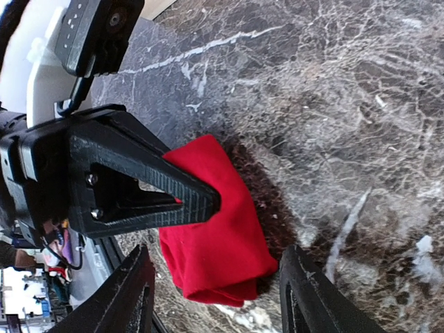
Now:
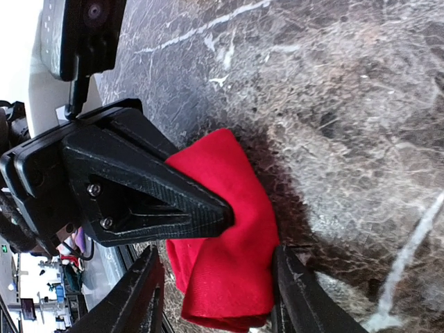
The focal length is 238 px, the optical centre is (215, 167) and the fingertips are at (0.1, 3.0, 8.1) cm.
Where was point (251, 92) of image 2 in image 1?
[220, 118]
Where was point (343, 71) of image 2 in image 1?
[290, 102]
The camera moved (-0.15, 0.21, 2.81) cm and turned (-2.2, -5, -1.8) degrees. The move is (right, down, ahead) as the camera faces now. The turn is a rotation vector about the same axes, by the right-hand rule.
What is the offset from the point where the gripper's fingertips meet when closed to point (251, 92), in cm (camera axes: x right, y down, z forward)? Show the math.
Same point in image 1: (220, 118)
Lens distortion: too large to triangulate
Depth by eye ≈ 11.3 cm
Right of the camera ≈ 1.8 cm
Down from the camera ≈ -3.7 cm
Offset = (right, down, depth) − fingertips = (1.8, -3.7, 11.3) − (0.1, 3.0, 8.1) = (1.7, -6.7, 3.2) cm
If I closed now, would that point be between the fingertips? no
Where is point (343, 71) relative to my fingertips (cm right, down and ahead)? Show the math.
Same point in image 1: (290, 102)
Lens distortion: too large to triangulate
Depth by eye ≈ 7.5 cm
Right of the camera ≈ 4.8 cm
Down from the camera ≈ -3.6 cm
Offset = (right, down, depth) − fingertips = (4.8, -3.6, 7.5) − (0.1, 3.0, 8.1) = (4.7, -6.6, -0.6) cm
If I closed now, would that point be between the fingertips? no
